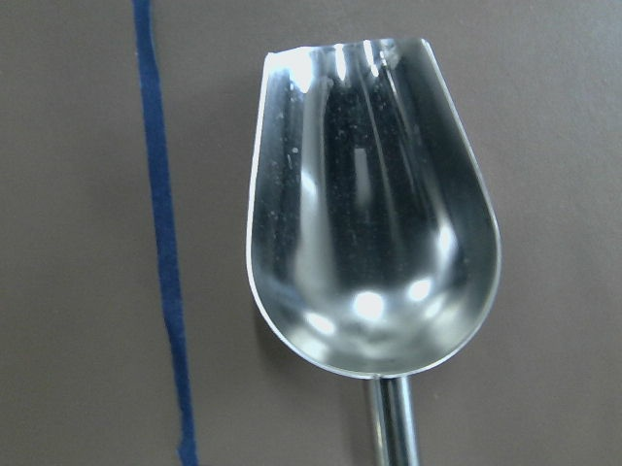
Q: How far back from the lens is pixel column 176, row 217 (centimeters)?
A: 21.7cm
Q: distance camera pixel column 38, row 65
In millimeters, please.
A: 216mm
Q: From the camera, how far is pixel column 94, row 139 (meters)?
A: 0.216m
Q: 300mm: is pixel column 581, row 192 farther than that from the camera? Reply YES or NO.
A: NO
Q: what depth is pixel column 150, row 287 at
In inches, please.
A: 8.6in
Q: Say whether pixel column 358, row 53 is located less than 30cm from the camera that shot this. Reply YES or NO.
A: YES
